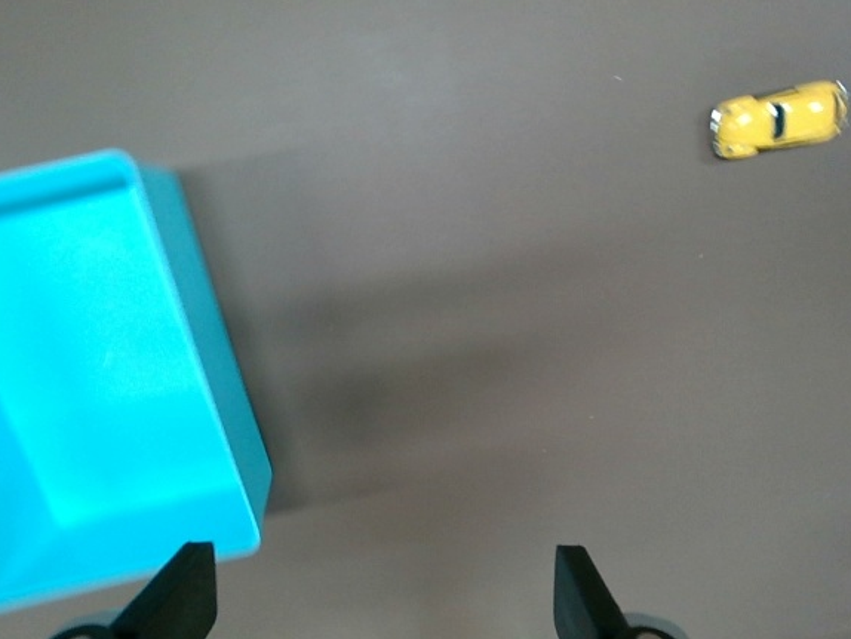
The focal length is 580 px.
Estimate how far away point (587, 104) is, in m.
0.484
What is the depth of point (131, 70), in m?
0.458
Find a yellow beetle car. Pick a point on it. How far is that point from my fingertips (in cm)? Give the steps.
Where the fingertips would meet: at (388, 555), depth ≈ 16.4 cm
Yellow beetle car: at (807, 113), depth ≈ 47.0 cm
Ahead = object depth - fingertip depth = 47.0 - 16.4 = 30.6 cm
Right of the fingertips ≈ 32.7 cm
Down from the fingertips ≈ -24.8 cm
Distance = √(ahead² + right² + down²) = √(30.6² + 32.7² + (-24.8)²) = 51.2 cm
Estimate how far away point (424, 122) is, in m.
0.481
